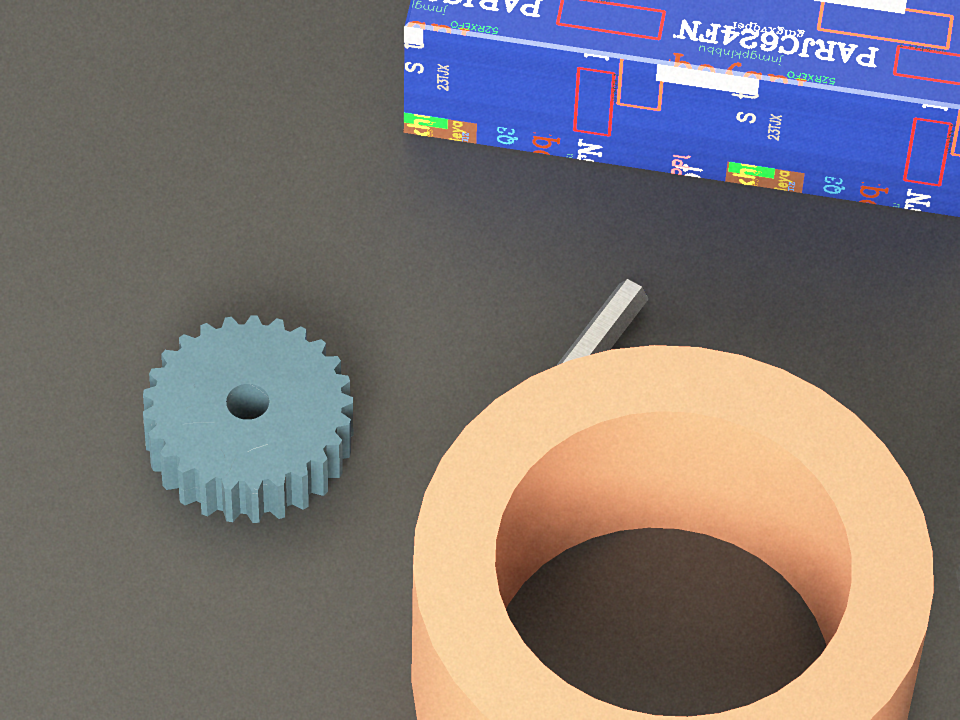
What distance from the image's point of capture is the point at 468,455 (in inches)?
35.24

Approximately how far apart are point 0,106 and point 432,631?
0.209 m

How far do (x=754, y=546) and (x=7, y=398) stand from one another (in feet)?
0.577

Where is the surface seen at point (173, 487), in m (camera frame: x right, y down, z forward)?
(-0.070, 0.029, 0.945)

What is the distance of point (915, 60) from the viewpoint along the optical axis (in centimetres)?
96.6

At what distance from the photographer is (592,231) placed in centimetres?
98.9

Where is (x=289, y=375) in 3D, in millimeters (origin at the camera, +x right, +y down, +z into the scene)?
(-44, 4, 947)

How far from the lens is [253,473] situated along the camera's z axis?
36.69 inches

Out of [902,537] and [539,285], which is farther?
[539,285]

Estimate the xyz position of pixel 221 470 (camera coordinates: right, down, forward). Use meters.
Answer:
(-0.058, 0.025, 0.932)

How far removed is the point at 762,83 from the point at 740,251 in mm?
45

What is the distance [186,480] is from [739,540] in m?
0.126

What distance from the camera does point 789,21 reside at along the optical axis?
97.1 centimetres

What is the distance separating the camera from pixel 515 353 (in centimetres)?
96.9

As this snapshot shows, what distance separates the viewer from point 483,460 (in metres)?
0.894

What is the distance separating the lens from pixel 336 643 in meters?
0.924

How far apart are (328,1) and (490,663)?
22.5 cm

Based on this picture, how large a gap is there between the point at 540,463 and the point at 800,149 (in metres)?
0.128

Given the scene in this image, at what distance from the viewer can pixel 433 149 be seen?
1.001 m

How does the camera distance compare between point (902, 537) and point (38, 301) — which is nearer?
point (902, 537)
